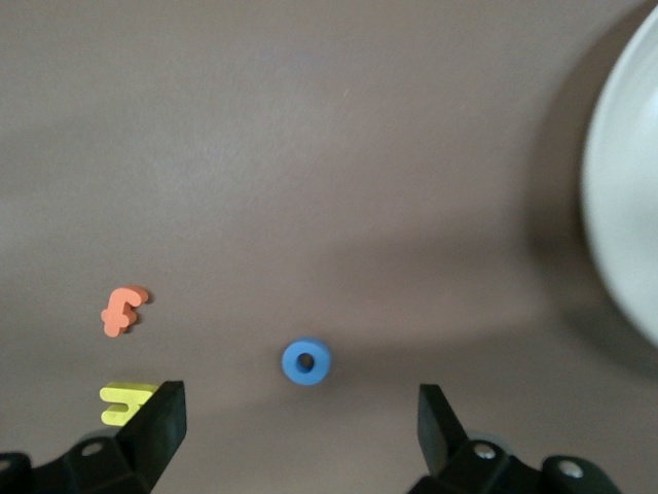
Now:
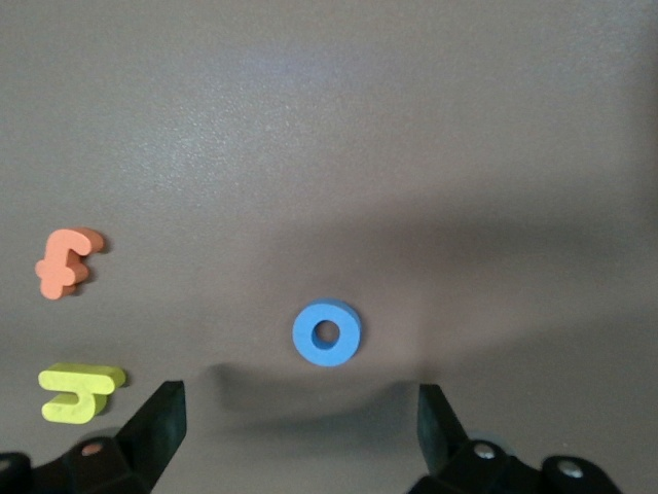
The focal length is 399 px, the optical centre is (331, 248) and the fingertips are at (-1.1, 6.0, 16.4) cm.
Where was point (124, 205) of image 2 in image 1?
[164, 269]
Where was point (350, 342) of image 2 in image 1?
[323, 367]
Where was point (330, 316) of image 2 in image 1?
[308, 350]
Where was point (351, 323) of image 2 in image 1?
[323, 354]
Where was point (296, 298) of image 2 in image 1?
[285, 337]
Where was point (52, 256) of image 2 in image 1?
[113, 307]
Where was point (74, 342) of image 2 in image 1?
[125, 366]
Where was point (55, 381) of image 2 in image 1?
[111, 395]
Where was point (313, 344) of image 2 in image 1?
[296, 369]
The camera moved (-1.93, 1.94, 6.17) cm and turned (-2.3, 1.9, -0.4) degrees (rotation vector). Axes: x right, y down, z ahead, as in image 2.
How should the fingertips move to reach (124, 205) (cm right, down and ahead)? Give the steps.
In image 1: (164, 269)
Lens distortion: small
Corrected for the turn = (164, 269) rotated by (2.3, -1.9, 0.4) degrees = (148, 252)
Disparity in y = 252 − 205 = 47 px
Pixels from centre = 252 − 248 = 4 px
Depth = (focal length × move down − pixels from centre × move ahead) / disparity = (399 × 1.94 − 4 × 6.17) / 47 = (774.06 − 24.68) / 47 = 749.38 / 47 = 15.9 cm
Right of the camera = (x − centre x) × depth / focal length = (124 − 331) × 15.9 / 399 = -8.2 cm
Down from the camera = (y − centre y) × depth / focal length = (205 − 248) × 15.9 / 399 = -1.7 cm
Offset = (right, down, depth) − fingertips = (-8.2, -1.7, 15.9) − (-1.1, 6.0, 16.4) = (-7.1, -7.7, -0.5) cm
Would the fingertips close on that exact spot? no
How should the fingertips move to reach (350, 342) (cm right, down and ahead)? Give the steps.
In image 1: (323, 367)
Lens distortion: small
Corrected for the turn = (323, 367) rotated by (2.3, -1.9, 0.4) degrees = (309, 350)
Disparity in x = 309 − 350 = -41 px
Pixels from centre = 309 − 331 = -22 px
Depth = (focal length × move right − pixels from centre × move ahead) / disparity = (399 × (-1.93) − (-22) × 6.17) / (-41) = (-770.07 − (-135.74)) / (-41) = -634.33 / (-41) = 15.5 cm
Right of the camera = (x − centre x) × depth / focal length = (350 − 331) × 15.5 / 399 = 0.7 cm
Down from the camera = (y − centre y) × depth / focal length = (342 − 248) × 15.5 / 399 = 3.7 cm
Offset = (right, down, depth) − fingertips = (0.7, 3.7, 15.5) − (-1.1, 6.0, 16.4) = (1.8, -2.3, -0.9) cm
Would the fingertips close on that exact spot? no
